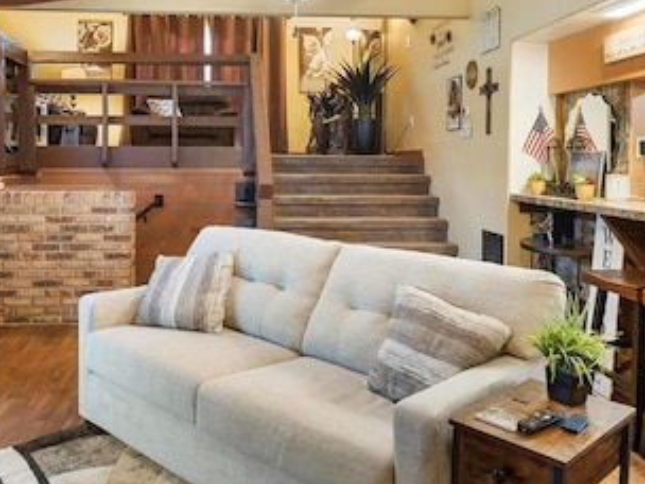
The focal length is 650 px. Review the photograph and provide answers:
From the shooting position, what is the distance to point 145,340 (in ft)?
9.05

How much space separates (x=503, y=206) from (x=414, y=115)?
7.41ft

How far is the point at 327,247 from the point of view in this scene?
284 cm

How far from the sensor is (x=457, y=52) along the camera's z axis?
538 centimetres

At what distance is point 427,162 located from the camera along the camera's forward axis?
617cm

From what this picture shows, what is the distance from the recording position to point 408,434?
1.79m

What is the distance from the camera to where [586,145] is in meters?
4.09

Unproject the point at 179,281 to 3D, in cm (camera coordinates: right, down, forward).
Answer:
(-67, 18, 302)

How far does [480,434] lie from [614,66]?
108 inches

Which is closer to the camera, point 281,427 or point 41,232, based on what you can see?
point 281,427

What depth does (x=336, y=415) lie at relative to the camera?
2059 mm

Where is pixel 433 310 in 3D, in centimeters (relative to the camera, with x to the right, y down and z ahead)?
(36, 22, 221)

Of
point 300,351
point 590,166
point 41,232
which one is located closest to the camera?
point 300,351

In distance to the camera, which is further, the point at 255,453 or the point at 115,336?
the point at 115,336

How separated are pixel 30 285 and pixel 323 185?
266 centimetres

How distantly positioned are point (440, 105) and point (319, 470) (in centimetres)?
442

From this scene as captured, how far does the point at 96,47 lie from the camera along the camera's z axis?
7.24 metres

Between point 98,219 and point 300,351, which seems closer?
point 300,351

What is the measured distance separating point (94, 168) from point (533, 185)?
139 inches

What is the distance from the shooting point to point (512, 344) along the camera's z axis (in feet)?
7.27

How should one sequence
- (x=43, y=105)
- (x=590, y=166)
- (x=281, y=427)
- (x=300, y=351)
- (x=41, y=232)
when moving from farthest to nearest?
(x=43, y=105) → (x=41, y=232) → (x=590, y=166) → (x=300, y=351) → (x=281, y=427)

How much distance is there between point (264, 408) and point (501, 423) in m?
0.78

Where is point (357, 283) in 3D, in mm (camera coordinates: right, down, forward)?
(132, 154, 2592)
